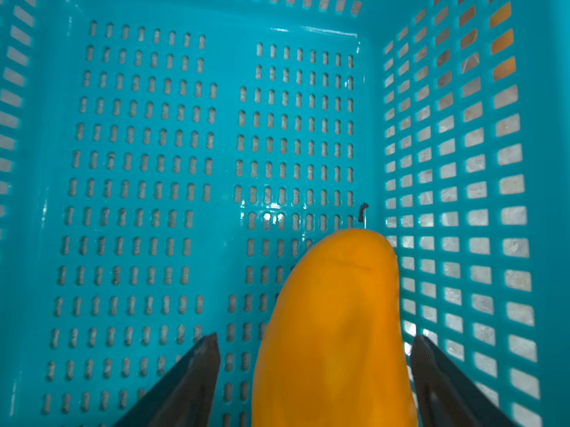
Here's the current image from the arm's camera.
- fingertip move to the teal basket at (x=187, y=109): 80 mm to the left; 60 mm up; 106 mm forward
- fingertip move to the large orange mango at (x=331, y=372): 6 mm to the right; 18 mm down; 2 mm forward
